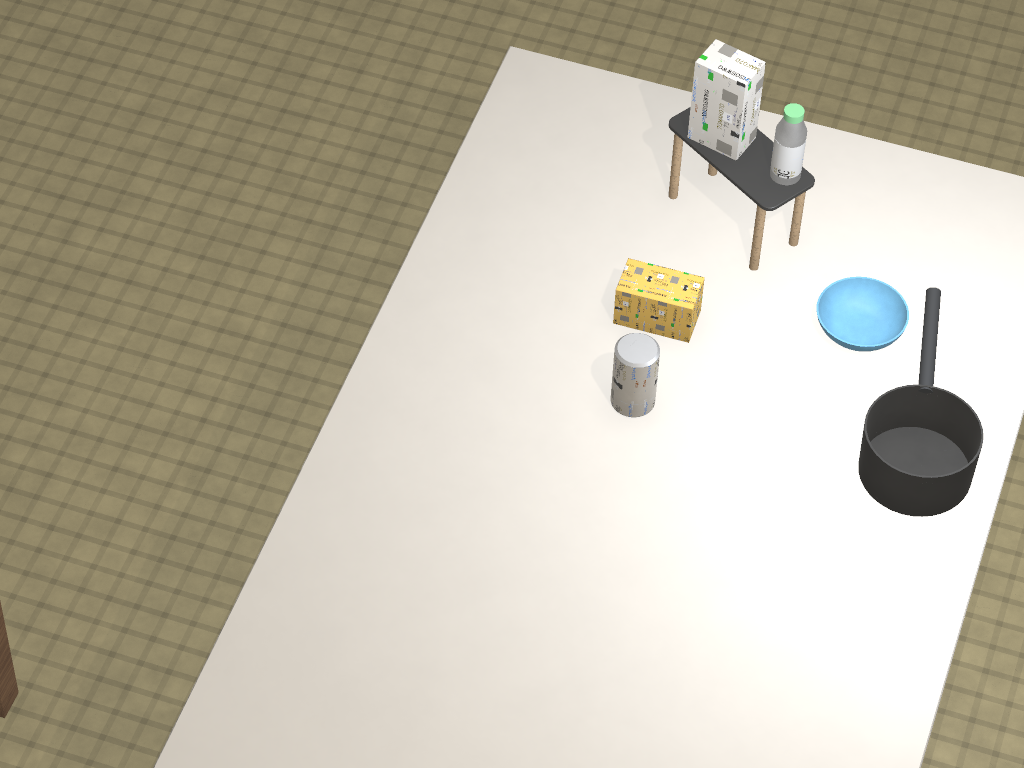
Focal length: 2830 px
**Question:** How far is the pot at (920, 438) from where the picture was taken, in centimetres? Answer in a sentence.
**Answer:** From the viewpoint of this photo, the pot at (920, 438) is 414 cm away.

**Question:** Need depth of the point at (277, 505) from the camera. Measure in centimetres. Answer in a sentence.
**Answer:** From the viewpoint of this photo, the point at (277, 505) is 486 cm away.

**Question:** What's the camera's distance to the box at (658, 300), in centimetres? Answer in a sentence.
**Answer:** The box at (658, 300) lies at roughly 420 cm from the camera.

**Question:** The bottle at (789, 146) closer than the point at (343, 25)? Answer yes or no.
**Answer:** Yes

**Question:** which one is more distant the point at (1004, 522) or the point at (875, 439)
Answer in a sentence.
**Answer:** Of the pair the point at (1004, 522) and the point at (875, 439), the one farther out is the point at (1004, 522).

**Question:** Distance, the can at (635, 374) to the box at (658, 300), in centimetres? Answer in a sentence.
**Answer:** The real-world distance between the can at (635, 374) and the box at (658, 300) is approximately 17 cm.

